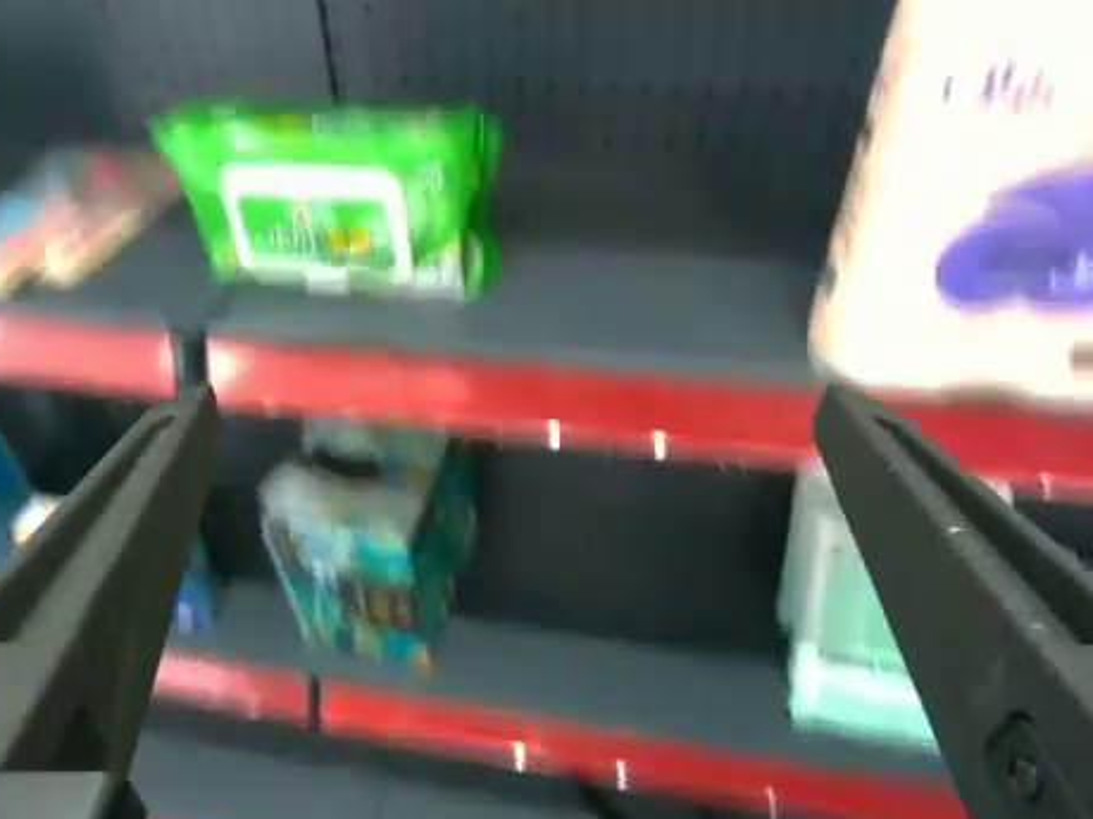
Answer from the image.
The real-world width of the green wet-wipe pack is close to 4 in.
From one end to the other, the green wet-wipe pack is roughly 7 in.
The camera depth at the green wet-wipe pack is 18 in.
